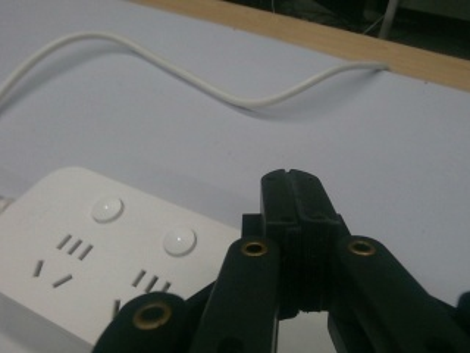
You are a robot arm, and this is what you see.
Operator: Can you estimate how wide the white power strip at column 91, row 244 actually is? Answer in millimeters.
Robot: Best guess: 68 mm.
